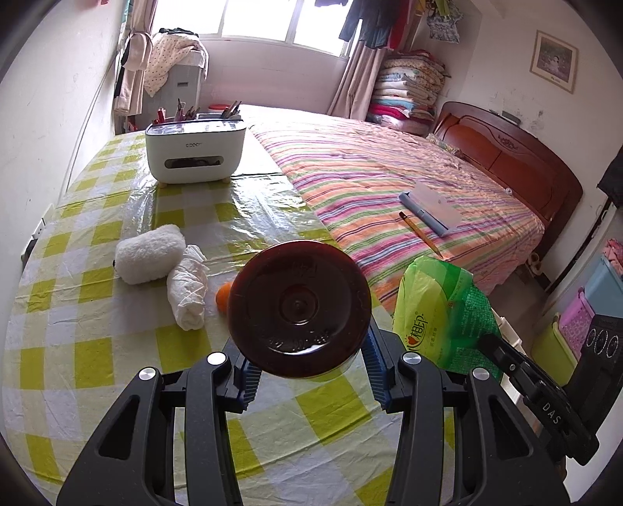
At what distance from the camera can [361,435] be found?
6.90 inches

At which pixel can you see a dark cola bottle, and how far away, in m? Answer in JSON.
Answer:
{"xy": [299, 308], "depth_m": 0.074}

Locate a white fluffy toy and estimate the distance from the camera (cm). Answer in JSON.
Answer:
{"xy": [150, 253], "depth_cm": 22.2}

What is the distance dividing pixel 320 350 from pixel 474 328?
0.159m

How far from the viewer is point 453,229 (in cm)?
48.5

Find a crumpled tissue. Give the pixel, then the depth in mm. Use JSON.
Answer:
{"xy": [187, 288], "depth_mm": 219}

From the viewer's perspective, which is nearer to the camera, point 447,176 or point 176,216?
point 176,216

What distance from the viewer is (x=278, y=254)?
0.078 metres

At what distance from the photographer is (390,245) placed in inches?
16.21

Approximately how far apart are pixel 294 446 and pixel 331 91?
10.197 ft

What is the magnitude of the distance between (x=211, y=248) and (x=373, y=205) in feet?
1.142

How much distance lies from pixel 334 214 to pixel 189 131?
1.056 ft

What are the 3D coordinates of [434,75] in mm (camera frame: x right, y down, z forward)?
(1363, -2020, 1855)

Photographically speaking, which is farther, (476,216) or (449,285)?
(476,216)

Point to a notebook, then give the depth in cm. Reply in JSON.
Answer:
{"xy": [432, 206], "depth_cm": 51.7}

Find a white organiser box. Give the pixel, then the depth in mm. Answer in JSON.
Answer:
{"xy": [195, 154], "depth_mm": 368}

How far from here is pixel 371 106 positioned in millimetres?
2409

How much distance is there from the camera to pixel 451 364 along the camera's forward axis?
0.513ft

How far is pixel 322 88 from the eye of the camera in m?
2.338

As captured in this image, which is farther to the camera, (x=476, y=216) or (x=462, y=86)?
(x=462, y=86)

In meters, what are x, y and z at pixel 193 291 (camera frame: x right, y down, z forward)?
(-0.122, 0.037, 0.223)

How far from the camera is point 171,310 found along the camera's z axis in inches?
9.03

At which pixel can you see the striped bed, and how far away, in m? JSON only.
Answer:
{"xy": [389, 175], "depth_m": 0.685}
